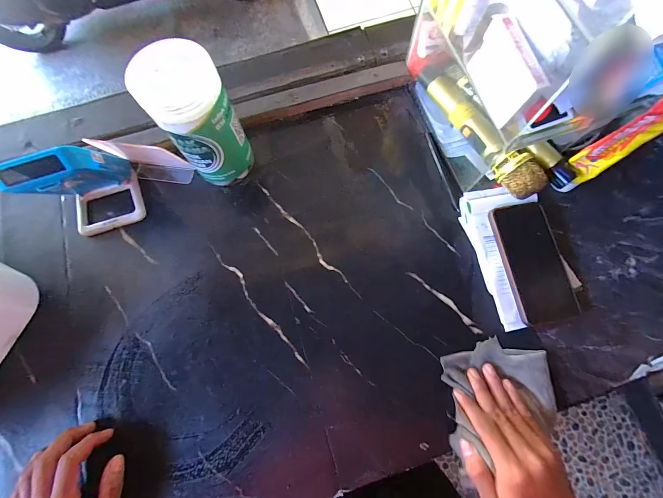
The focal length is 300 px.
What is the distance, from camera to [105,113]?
0.519 meters

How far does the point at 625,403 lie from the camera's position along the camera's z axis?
1148mm

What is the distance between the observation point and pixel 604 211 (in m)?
0.448

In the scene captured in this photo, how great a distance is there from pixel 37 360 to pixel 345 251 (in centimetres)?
44.6

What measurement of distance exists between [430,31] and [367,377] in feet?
1.584

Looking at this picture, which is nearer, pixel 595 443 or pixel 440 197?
pixel 440 197

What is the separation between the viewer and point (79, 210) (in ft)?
1.482

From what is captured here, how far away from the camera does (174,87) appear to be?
0.330 meters

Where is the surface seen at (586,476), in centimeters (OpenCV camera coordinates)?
(93.1, 82.7, 109.4)

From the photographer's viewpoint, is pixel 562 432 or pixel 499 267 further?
pixel 562 432

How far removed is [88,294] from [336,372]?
0.365 m

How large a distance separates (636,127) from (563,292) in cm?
20.9

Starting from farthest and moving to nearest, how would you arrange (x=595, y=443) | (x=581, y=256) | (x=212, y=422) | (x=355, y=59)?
(x=595, y=443), (x=355, y=59), (x=581, y=256), (x=212, y=422)

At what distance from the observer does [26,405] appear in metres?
0.393

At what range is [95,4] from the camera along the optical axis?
5.516ft

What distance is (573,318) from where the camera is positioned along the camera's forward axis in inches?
15.60

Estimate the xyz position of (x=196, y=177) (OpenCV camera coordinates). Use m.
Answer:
(-0.214, -0.113, 0.475)

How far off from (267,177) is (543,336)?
1.479 ft

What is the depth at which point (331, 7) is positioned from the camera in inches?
66.57

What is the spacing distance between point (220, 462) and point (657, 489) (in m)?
1.595

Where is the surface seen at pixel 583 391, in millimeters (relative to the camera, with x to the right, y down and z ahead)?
(318, 180, 380)

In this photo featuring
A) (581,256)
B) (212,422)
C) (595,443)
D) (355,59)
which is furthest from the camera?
(595,443)

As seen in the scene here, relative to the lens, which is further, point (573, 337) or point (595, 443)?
point (595, 443)
